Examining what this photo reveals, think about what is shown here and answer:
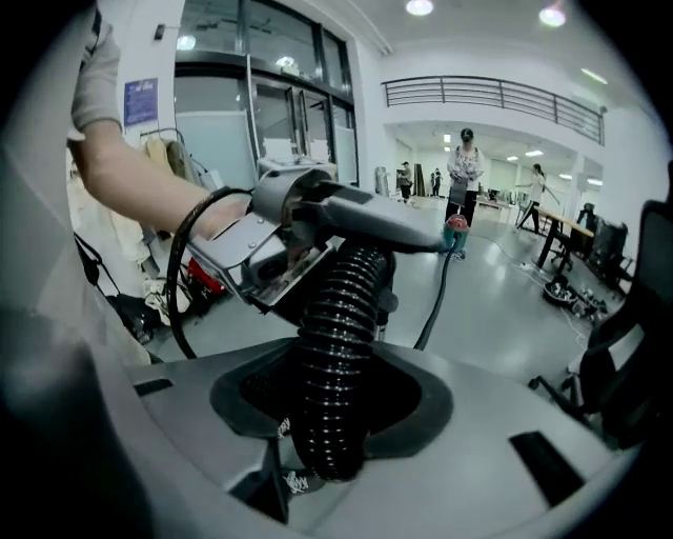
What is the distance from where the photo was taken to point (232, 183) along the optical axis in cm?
165.5

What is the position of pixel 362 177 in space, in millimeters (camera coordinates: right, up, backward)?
(757, 2155, -3699)

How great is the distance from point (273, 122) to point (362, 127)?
2.333 m

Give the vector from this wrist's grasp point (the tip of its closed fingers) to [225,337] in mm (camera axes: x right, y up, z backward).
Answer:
(-811, -520, -914)

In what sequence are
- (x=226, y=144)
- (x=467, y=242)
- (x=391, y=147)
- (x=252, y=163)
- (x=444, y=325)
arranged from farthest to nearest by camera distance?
(x=391, y=147), (x=467, y=242), (x=252, y=163), (x=226, y=144), (x=444, y=325)

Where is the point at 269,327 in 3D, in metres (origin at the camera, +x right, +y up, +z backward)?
(-0.470, -0.490, -1.103)

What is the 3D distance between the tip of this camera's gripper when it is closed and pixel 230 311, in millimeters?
1516

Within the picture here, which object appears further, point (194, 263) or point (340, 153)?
point (340, 153)

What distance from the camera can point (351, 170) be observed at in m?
3.598

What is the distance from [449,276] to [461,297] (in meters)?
0.317

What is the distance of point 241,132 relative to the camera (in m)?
1.482

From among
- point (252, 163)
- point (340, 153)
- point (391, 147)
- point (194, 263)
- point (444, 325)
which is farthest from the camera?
point (391, 147)

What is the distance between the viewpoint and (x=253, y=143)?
64.22 inches

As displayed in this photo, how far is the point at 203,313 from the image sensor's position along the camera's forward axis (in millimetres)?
1228

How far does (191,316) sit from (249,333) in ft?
2.419

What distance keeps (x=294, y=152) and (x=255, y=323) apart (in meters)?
2.455

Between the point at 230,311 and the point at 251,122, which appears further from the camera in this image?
the point at 251,122

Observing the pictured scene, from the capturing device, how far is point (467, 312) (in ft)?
3.289

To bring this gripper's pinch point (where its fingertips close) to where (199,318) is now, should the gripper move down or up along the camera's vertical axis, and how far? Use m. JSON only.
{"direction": "down", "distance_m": 0.461}

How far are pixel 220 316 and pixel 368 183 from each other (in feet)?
13.210

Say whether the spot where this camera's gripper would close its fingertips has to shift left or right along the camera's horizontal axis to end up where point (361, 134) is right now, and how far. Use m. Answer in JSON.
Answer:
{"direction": "right", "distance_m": 0.693}

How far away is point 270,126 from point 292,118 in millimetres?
453

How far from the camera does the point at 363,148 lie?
10.873ft

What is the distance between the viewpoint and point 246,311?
1.263m

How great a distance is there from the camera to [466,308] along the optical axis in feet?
3.388

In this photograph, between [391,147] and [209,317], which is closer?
[209,317]

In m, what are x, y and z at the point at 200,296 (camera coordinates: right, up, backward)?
(-1.135, -0.290, -1.124)
